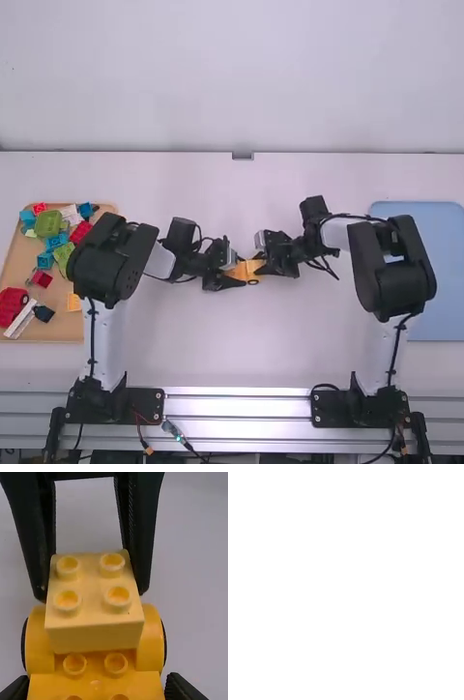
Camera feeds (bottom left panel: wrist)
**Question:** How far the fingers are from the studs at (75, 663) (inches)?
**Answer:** 0.7 in

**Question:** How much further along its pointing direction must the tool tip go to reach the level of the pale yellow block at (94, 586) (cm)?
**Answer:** 0.6 cm

